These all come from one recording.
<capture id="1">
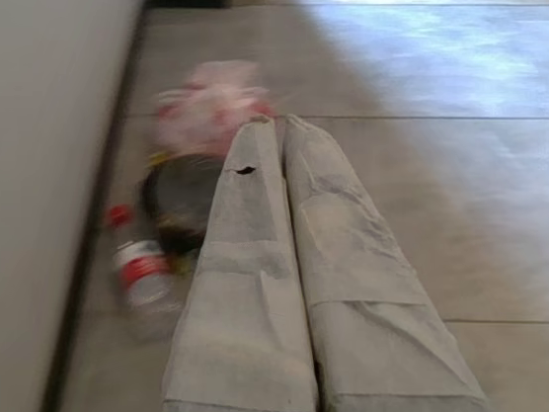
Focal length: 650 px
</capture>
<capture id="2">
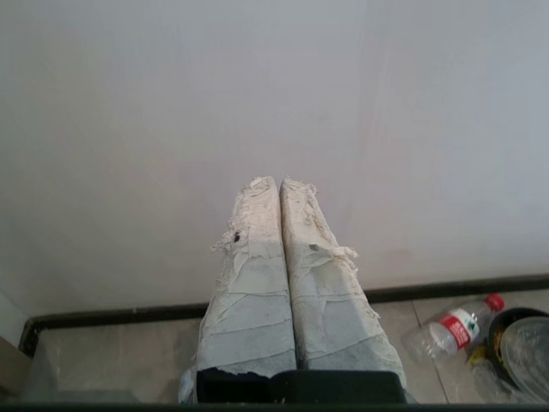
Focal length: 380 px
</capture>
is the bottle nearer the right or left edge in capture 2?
Right
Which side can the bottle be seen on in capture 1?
Left
